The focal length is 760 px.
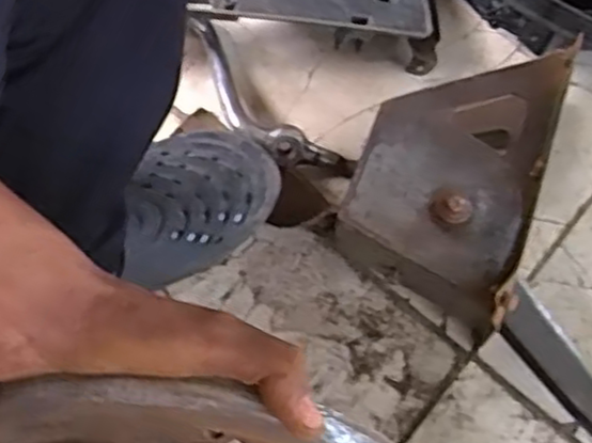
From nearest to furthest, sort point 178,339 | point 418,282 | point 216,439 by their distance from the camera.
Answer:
1. point 178,339
2. point 216,439
3. point 418,282

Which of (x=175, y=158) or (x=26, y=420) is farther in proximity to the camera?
(x=175, y=158)

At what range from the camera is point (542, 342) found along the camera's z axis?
1.754 ft

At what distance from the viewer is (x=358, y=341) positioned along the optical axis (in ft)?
1.953

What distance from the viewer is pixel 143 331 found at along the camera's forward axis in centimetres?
30.1

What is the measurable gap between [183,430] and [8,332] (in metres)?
0.085

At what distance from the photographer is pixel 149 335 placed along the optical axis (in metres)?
0.301

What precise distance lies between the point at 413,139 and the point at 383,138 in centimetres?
2.3

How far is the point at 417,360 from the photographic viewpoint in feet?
1.931

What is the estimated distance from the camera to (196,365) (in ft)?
1.010

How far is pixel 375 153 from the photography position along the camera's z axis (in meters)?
0.579

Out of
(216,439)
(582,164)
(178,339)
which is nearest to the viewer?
(178,339)

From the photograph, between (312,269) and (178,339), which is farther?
(312,269)

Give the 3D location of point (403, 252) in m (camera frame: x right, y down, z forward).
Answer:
(0.078, 0.022, 0.546)

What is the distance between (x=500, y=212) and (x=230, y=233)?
7.98 inches

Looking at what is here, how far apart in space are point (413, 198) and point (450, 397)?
0.509 ft

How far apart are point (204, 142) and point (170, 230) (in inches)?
3.47

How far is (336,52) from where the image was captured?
0.683 m

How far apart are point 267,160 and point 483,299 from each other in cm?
19.8

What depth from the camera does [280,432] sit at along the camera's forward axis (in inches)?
12.72

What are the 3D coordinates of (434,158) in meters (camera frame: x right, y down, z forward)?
(0.105, -0.048, 0.573)

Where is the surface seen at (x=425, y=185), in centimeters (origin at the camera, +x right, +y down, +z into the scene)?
(9.7, -2.7, 56.6)

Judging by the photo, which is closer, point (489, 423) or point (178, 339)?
point (178, 339)
